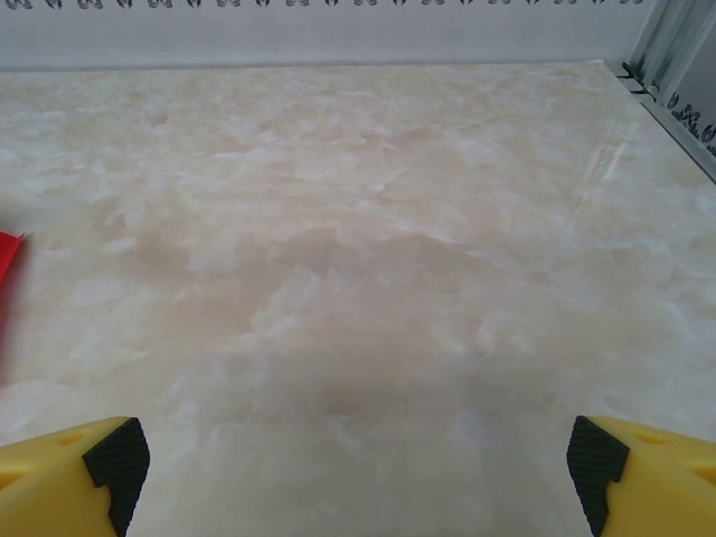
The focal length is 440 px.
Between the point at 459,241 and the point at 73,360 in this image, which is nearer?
the point at 73,360

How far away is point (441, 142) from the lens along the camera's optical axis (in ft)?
1.011

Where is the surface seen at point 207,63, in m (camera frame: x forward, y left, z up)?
(0.398, 0.137, 0.192)

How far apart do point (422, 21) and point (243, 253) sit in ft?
0.991

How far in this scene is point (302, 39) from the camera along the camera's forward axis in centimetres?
40.3

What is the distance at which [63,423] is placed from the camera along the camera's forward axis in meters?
0.174

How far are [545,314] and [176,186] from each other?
22.5 cm

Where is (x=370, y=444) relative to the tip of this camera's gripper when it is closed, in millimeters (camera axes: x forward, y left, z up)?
(77, -4, -31)

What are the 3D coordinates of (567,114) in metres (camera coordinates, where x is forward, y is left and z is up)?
(0.335, -0.161, 0.122)

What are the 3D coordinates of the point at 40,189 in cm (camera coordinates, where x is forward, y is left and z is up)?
(27.1, 19.7, 5.2)

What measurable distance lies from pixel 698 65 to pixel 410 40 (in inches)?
10.08

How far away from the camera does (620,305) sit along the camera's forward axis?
215 millimetres

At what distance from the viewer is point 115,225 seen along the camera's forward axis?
9.84 inches

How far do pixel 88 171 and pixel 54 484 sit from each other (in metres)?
0.269

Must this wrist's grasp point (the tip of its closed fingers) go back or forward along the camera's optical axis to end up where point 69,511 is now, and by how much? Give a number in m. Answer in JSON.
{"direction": "back", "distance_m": 0.022}

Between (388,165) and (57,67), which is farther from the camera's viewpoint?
(57,67)

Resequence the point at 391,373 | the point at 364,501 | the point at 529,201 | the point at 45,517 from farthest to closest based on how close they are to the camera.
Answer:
the point at 529,201 > the point at 391,373 > the point at 364,501 > the point at 45,517

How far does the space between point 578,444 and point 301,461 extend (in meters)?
0.106

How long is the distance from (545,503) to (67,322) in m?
0.218

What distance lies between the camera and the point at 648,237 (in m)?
0.246

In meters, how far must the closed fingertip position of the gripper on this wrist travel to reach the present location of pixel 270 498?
0.084

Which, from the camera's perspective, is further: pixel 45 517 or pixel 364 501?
pixel 364 501

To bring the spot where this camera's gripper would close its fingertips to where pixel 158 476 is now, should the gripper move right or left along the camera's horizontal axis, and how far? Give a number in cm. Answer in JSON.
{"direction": "left", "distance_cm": 7.5}

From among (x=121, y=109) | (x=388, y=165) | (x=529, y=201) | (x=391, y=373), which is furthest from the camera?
(x=121, y=109)

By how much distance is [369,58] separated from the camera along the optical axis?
40.9 cm

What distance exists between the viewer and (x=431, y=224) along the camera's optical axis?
252mm

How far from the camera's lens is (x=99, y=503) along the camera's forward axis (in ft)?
0.258
